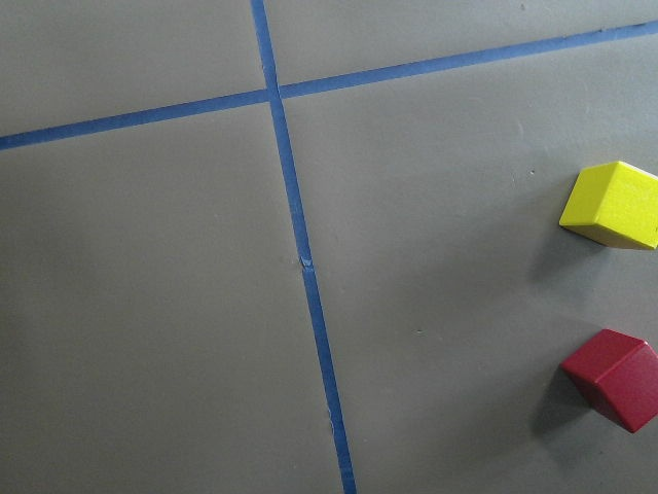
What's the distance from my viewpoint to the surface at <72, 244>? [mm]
It's 363 millimetres away.

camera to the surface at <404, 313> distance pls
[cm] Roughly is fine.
Looks like 38 centimetres.

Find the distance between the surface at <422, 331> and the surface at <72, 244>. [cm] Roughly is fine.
roughly 28 centimetres

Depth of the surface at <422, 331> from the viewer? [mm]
Estimated at 378 millimetres.

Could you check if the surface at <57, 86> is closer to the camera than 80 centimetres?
Yes

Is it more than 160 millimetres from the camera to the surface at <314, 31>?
Yes

